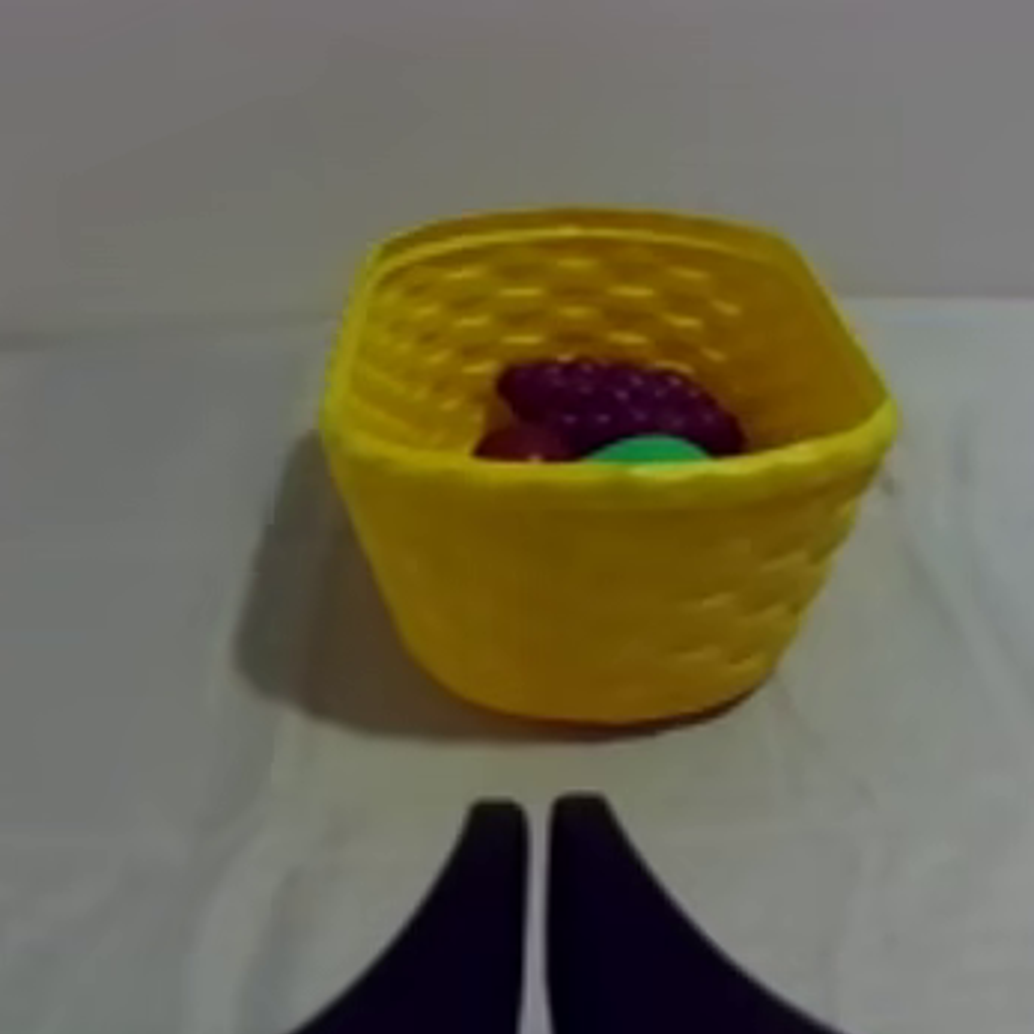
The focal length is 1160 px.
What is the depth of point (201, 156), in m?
0.633
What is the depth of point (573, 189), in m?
0.646
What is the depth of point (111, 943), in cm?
33.2
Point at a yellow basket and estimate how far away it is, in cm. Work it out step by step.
Position in the image: (603, 585)
Endpoints: (330, 455), (868, 478)
Apparent size = sqrt((868 - 330)**2 + (478 - 455)**2) = 538 px
Actual size ~ 16.6 cm
Distance = focal length * actual size / apparent size = 1160 * 16.6 / 538 = 35.8 cm
